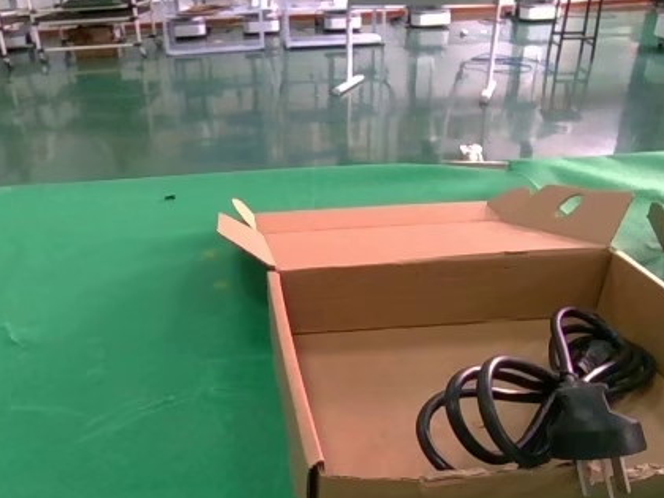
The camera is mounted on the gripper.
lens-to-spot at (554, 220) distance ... 54 cm
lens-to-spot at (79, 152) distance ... 297 cm
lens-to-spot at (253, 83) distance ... 405 cm
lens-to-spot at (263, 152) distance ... 292 cm
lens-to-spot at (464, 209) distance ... 63 cm
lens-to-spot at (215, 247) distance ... 58 cm
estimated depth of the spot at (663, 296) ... 42 cm
